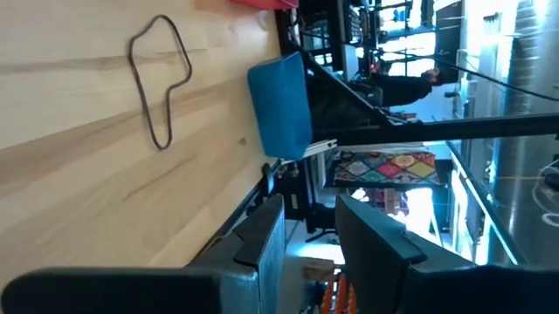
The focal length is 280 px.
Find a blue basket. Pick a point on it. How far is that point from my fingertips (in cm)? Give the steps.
Where the fingertips would meet: pixel (308, 209), depth ≈ 11.0 cm
Blue basket: pixel (276, 77), depth ≈ 46.6 cm
Ahead = object depth − fingertip depth = 46.6 − 11.0 = 35.6 cm
Right of the fingertips ≈ -1.9 cm
Down from the fingertips ≈ -15.5 cm
Straight-line distance = √(ahead² + right² + down²) = √(35.6² + (-1.9)² + (-15.5)²) = 38.9 cm
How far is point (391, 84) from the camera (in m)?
3.108
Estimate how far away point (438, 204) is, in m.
4.353
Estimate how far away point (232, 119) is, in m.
0.433
